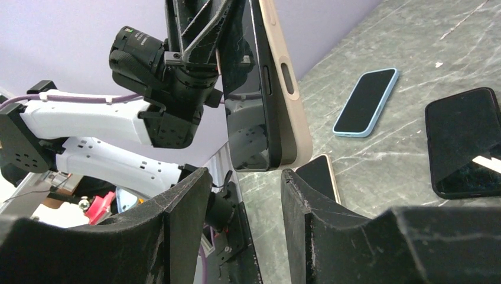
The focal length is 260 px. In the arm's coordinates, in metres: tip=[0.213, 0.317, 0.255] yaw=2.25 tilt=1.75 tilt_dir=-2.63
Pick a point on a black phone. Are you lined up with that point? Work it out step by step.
Black phone: pixel (467, 142)
Going straight down, the gripper lands: below the picture
Offset right in the picture ≈ 0.141 m
Offset up in the picture ≈ 0.133 m
Picture right, in the arm's axes = (cos(yaw), sin(yaw)) = (cos(2.25), sin(2.25)) = (-0.628, 0.778)
Picture up, in the arm's axes = (-sin(yaw), cos(yaw)) = (-0.778, -0.628)
Move = offset right × picture right + offset up × picture up = 0.141 × (-0.628, 0.778) + 0.133 × (-0.778, -0.628) = (-0.192, 0.026) m
Goal = tip + move = (0.213, 0.317) + (-0.192, 0.026) = (0.021, 0.343) m
Distance to move = √((-0.192)² + 0.026²) = 0.194 m
Lined up (within 0.02 m)? 0.194 ≥ 0.02, so no
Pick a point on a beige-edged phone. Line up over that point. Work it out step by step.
Beige-edged phone: pixel (322, 171)
Going straight down, the gripper lands: below the picture
Offset right in the picture ≈ -0.040 m
Offset up in the picture ≈ 0.211 m
Picture right, in the arm's axes = (cos(yaw), sin(yaw)) = (cos(2.25), sin(2.25)) = (-0.628, 0.778)
Picture up, in the arm's axes = (-sin(yaw), cos(yaw)) = (-0.778, -0.628)
Move = offset right × picture right + offset up × picture up = -0.040 × (-0.628, 0.778) + 0.211 × (-0.778, -0.628) = (-0.139, -0.164) m
Goal = tip + move = (0.213, 0.317) + (-0.139, -0.164) = (0.074, 0.153) m
Distance to move = √((-0.139)² + (-0.164)²) = 0.215 m
Lined up before moving (within 0.02 m)? 0.215 ≥ 0.02, so no
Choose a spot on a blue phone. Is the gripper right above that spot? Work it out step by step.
Blue phone: pixel (366, 102)
Going straight down, the gripper lands: below the picture
Offset right in the picture ≈ 0.079 m
Offset up in the picture ≈ 0.303 m
Picture right, in the arm's axes = (cos(yaw), sin(yaw)) = (cos(2.25), sin(2.25)) = (-0.628, 0.778)
Picture up, in the arm's axes = (-sin(yaw), cos(yaw)) = (-0.778, -0.628)
Move = offset right × picture right + offset up × picture up = 0.079 × (-0.628, 0.778) + 0.303 × (-0.778, -0.628) = (-0.285, -0.129) m
Goal = tip + move = (0.213, 0.317) + (-0.285, -0.129) = (-0.072, 0.188) m
Distance to move = √((-0.285)² + (-0.129)²) = 0.313 m
Lined up (within 0.02 m)? 0.313 ≥ 0.02, so no
